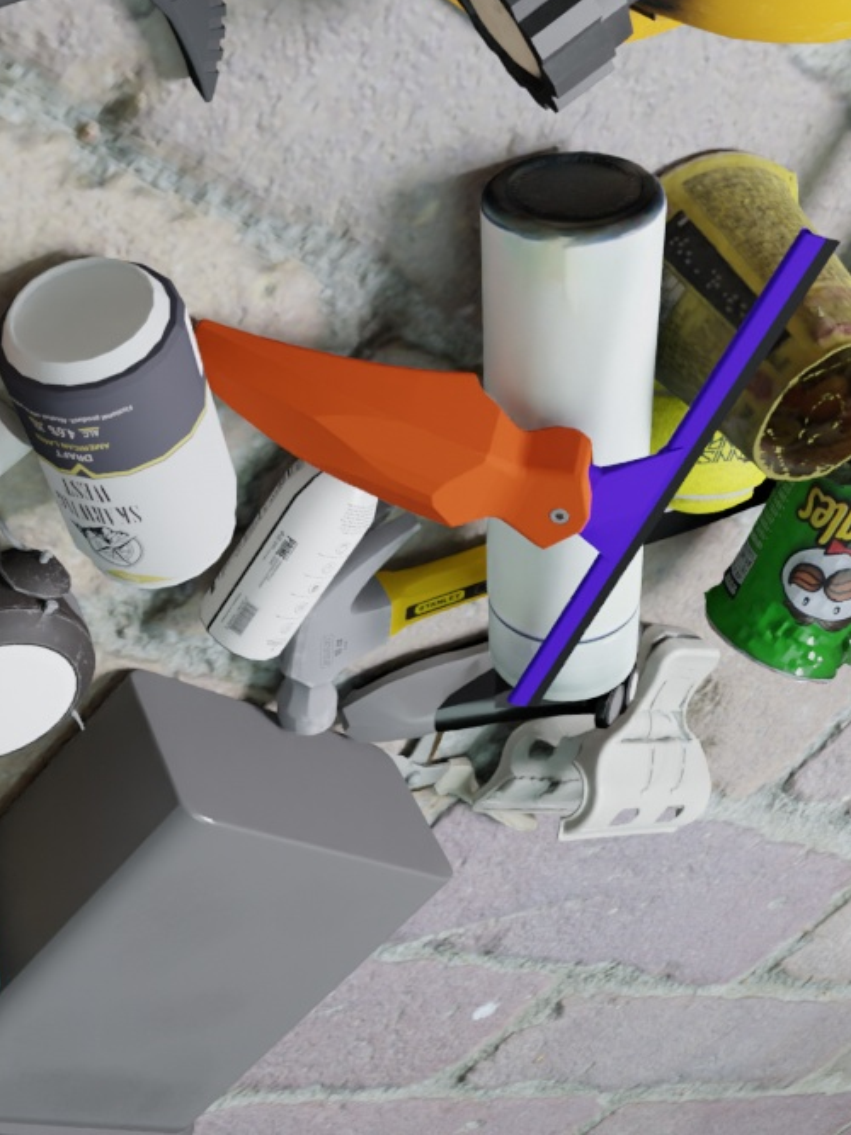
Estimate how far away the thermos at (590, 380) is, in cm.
62.4
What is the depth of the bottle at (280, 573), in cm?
64.2
